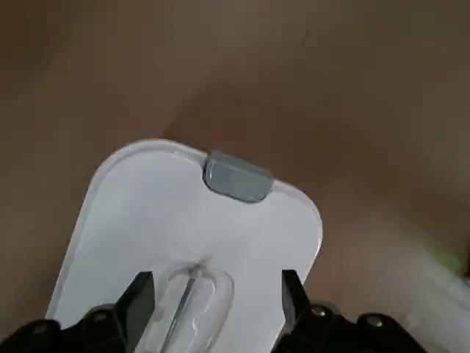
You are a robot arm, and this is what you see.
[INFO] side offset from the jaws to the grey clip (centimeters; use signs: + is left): -1.1
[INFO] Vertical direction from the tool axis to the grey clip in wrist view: up
